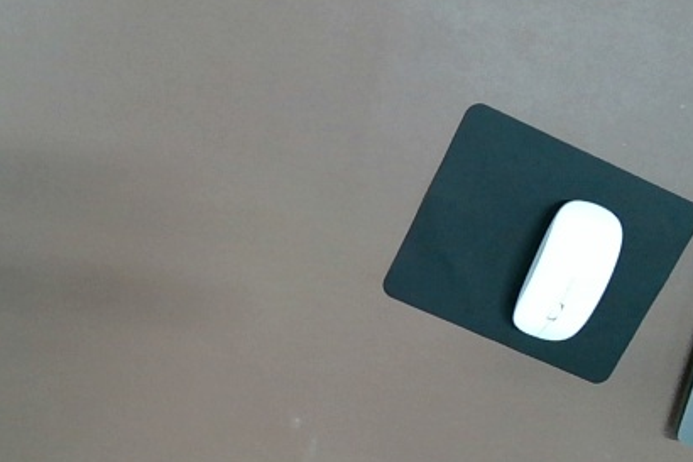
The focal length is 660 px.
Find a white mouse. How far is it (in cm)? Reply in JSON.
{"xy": [568, 271], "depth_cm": 49.3}
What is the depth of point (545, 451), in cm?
55.3
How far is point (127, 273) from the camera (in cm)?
51.6
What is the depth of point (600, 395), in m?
0.541
